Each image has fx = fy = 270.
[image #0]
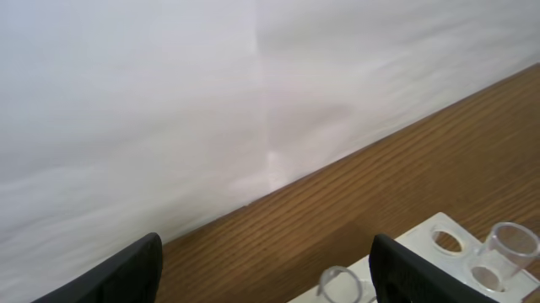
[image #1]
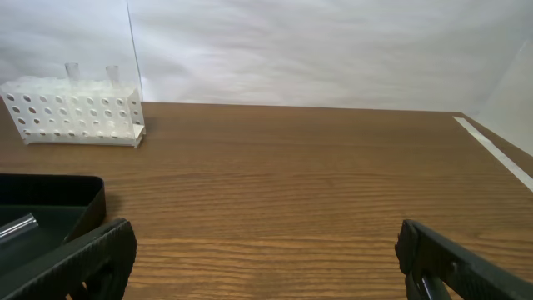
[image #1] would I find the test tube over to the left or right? left
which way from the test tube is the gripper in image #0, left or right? left
